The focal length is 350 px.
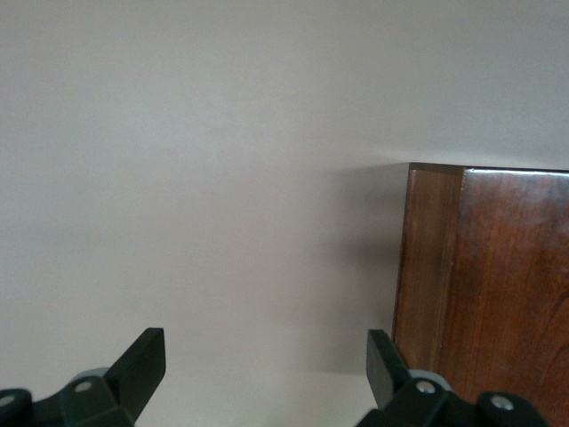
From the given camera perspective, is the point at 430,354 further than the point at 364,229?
No

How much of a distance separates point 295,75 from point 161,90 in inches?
9.19

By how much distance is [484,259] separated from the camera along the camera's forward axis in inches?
15.64

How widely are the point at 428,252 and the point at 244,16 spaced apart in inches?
18.61

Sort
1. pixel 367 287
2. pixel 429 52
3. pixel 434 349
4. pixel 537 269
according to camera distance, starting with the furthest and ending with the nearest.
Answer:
pixel 367 287 > pixel 429 52 > pixel 434 349 > pixel 537 269

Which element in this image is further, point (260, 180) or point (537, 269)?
point (260, 180)

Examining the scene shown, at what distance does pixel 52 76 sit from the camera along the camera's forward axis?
60.0 centimetres

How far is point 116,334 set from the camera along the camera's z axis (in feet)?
2.231

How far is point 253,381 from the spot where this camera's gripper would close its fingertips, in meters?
0.582

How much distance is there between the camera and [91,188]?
631mm

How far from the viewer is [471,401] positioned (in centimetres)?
42.9

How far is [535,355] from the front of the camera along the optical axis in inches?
16.26

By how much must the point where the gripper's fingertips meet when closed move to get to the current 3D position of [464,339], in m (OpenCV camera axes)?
(0.226, 0.086, 0.251)

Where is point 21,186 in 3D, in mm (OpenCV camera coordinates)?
(-496, -58, 638)

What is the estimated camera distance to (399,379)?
117 mm

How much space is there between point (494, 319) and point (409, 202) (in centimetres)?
22.9

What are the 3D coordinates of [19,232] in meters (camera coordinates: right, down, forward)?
(-0.514, 0.029, 0.654)

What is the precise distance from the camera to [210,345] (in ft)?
2.205

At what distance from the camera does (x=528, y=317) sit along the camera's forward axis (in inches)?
15.97

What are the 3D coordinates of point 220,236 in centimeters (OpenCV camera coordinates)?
(-12.2, 3.5, 63.3)

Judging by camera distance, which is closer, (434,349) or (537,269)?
(537,269)

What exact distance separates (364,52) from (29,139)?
612mm

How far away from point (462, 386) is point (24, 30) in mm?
872

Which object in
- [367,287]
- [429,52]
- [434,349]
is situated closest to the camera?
[434,349]

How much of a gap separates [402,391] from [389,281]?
1.781 ft

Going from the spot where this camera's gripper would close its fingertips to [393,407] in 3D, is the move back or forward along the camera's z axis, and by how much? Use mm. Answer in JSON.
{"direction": "back", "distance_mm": 66}

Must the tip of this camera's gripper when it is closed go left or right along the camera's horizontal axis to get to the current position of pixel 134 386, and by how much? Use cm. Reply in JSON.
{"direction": "left", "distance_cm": 4.6}
